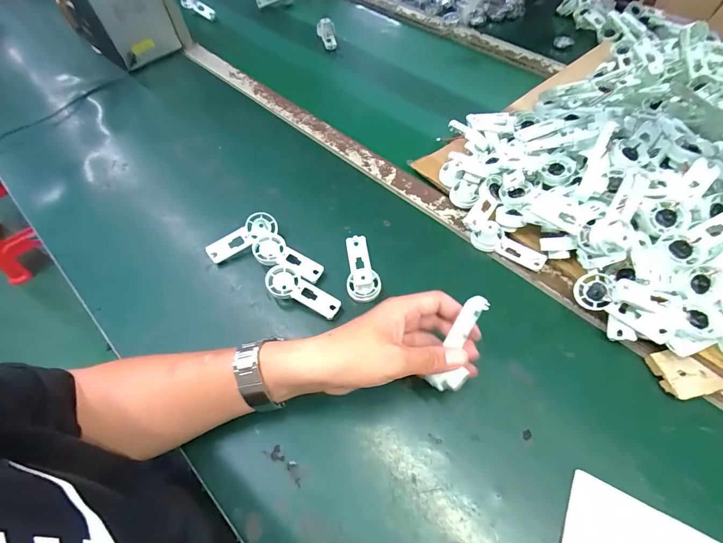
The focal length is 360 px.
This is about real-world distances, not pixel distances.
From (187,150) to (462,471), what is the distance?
0.601m

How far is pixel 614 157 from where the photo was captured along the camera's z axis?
1.389 feet

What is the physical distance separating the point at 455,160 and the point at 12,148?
827 millimetres

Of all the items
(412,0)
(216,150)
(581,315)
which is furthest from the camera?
(412,0)

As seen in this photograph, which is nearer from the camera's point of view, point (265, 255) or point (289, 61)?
point (265, 255)

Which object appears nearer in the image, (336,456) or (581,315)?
(336,456)

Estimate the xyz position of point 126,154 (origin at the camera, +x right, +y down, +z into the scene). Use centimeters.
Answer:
(-43.5, -21.7, 66.6)

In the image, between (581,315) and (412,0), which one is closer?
(581,315)

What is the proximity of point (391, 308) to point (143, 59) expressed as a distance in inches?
30.06

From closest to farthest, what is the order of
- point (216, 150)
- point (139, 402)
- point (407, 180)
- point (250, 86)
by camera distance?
1. point (139, 402)
2. point (407, 180)
3. point (216, 150)
4. point (250, 86)

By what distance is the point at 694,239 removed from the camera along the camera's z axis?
35.7 centimetres

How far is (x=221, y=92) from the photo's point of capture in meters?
0.690

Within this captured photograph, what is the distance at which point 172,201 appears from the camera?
694 mm

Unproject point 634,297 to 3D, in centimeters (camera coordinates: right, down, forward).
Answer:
(27.3, 2.6, 35.9)

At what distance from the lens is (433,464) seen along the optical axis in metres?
0.339

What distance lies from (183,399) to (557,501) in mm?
334

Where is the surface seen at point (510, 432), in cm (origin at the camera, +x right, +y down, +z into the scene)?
(14.5, 15.6, 35.0)

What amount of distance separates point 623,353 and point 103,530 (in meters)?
0.484

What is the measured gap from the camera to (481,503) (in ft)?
1.044

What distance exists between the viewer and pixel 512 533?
305mm

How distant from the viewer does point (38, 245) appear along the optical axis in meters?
1.273

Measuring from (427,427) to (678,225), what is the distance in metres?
0.333

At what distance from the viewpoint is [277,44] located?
69.7cm
